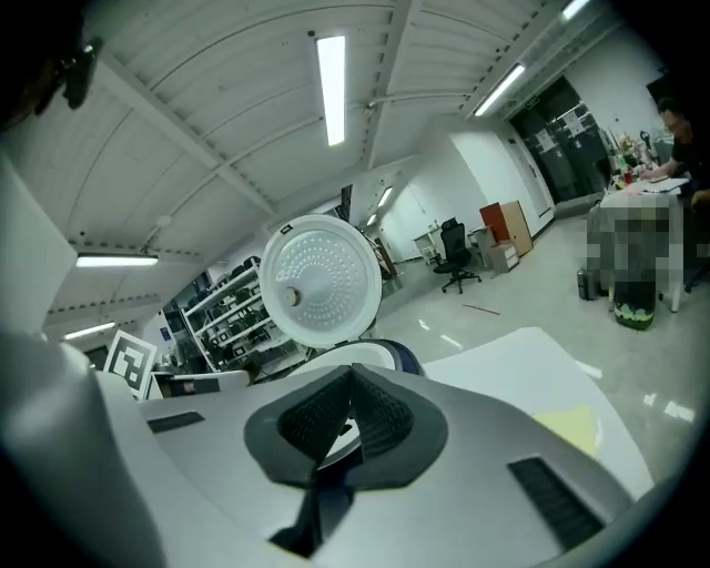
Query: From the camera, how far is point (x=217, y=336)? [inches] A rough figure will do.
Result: 105 in.
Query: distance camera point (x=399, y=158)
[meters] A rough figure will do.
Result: 3.01 m.
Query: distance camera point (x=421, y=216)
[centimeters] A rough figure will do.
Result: 403 cm.
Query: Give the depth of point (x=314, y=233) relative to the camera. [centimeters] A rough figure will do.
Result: 31 cm.
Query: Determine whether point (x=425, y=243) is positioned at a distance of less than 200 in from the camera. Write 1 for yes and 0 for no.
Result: 1
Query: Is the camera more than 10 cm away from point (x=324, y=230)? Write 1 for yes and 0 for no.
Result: 1
